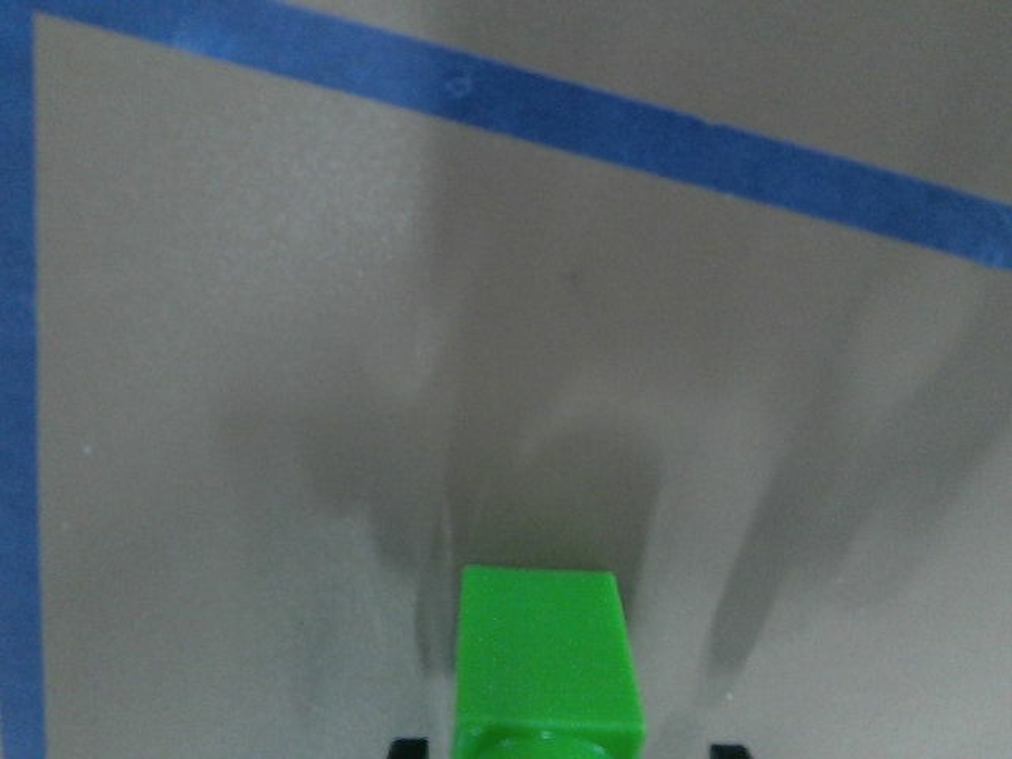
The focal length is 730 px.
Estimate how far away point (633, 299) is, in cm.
12.5
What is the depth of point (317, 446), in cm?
13.6
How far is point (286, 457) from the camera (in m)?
0.137
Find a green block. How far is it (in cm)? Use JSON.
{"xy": [546, 679], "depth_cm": 12.7}
